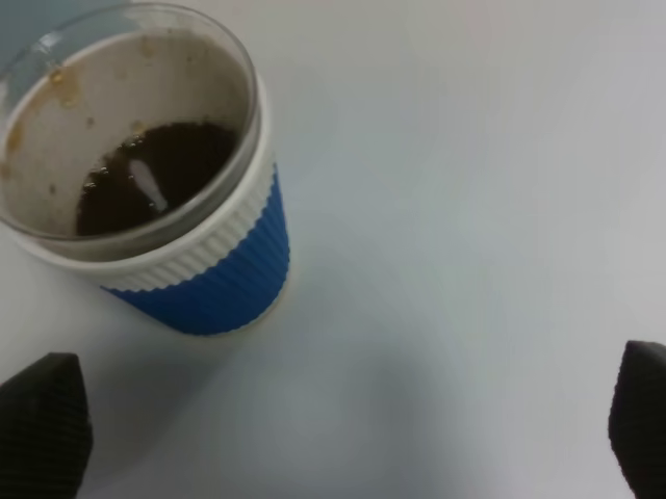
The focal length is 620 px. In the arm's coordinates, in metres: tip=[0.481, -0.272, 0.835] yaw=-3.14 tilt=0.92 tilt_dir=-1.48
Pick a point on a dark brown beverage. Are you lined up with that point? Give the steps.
Dark brown beverage: pixel (156, 172)
Going straight down, the gripper lands at: (379, 497)
Gap right in the picture: about -0.066 m
Gap up in the picture: about 0.093 m
Picture right, in the arm's axes = (cos(yaw), sin(yaw)) = (cos(-3.14), sin(-3.14)) = (-1.000, -0.002)
Picture up, in the arm's axes = (-sin(yaw), cos(yaw)) = (0.002, -1.000)
Move = gap right * picture right + gap up * picture up = -0.066 * (-1.000, -0.002) + 0.093 * (0.002, -1.000) = (0.066, -0.093) m
New position = tip + move = (0.481, -0.272) + (0.066, -0.093) = (0.547, -0.365) m
Distance to move = sqrt(0.066^2 + (-0.093)^2) = 0.114 m
Lined up (within 0.02 m)? 0.114 >= 0.02, so no
